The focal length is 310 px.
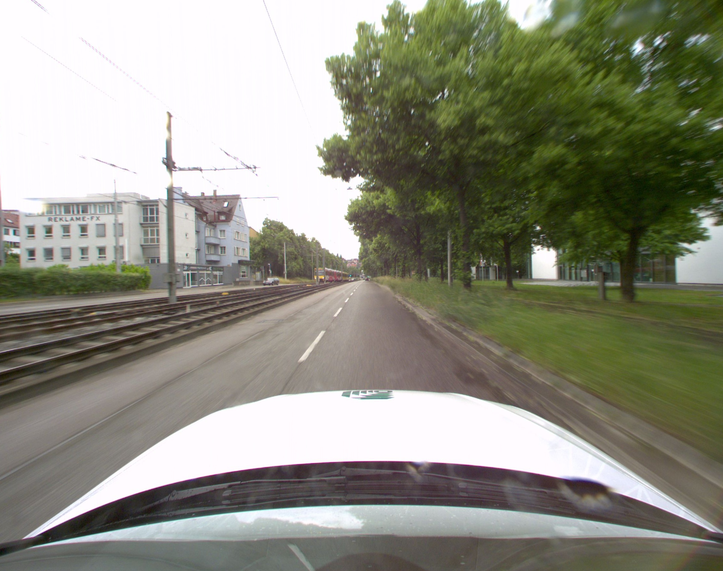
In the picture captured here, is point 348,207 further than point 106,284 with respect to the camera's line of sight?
No

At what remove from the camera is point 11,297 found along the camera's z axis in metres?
19.7

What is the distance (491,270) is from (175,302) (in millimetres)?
71562

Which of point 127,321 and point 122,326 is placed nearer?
point 122,326

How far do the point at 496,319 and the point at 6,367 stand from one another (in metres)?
8.95

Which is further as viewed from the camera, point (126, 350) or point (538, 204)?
point (538, 204)

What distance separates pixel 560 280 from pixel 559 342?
5082cm

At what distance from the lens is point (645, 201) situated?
9836 mm

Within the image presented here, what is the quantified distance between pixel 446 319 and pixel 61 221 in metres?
55.6

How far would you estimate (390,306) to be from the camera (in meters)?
14.7

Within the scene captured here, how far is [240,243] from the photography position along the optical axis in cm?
6123

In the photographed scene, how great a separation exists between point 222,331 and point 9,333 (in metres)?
5.88

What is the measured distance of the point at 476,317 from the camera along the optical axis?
7.22 meters

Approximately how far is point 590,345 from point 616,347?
362mm

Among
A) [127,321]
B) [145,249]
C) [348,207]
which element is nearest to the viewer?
[127,321]

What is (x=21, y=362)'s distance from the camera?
579cm

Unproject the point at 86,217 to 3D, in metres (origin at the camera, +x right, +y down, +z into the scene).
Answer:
(-37.53, -9.16, 42.26)

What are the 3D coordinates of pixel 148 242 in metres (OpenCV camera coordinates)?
(-30.67, -6.12, 44.82)

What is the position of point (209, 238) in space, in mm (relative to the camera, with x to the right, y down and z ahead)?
(-26437, -8059, 54026)

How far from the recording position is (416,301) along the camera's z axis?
15099 mm

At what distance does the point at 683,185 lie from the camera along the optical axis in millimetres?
10204

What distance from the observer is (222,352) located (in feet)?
20.7

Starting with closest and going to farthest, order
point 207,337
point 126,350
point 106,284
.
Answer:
point 126,350 < point 207,337 < point 106,284
